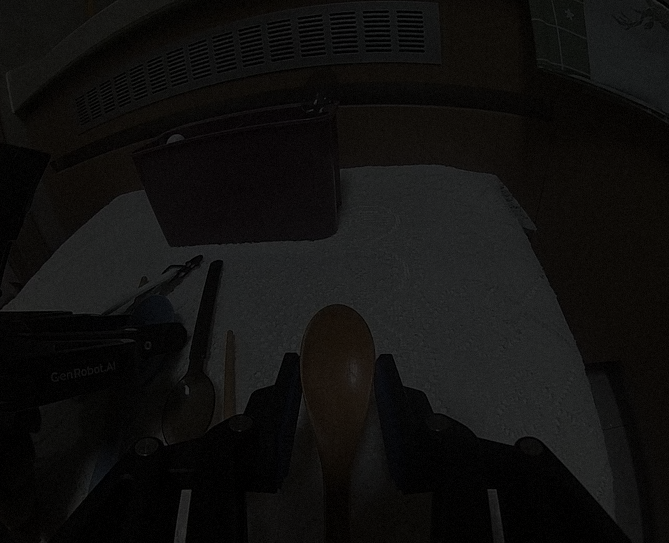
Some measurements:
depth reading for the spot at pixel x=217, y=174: 24 centimeters
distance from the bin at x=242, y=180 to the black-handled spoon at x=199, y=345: 13 centimeters
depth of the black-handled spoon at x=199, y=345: 19 centimeters
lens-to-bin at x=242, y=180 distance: 24 centimeters
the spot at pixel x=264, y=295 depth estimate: 22 centimeters
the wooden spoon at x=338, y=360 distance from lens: 12 centimeters
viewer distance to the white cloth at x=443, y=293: 20 centimeters
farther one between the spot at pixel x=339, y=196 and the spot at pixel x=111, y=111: the spot at pixel x=111, y=111
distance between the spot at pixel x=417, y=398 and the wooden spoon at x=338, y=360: 3 centimeters
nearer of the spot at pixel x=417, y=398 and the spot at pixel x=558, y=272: the spot at pixel x=417, y=398
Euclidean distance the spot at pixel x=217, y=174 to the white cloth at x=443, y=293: 20 centimeters
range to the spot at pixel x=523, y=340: 16 centimeters
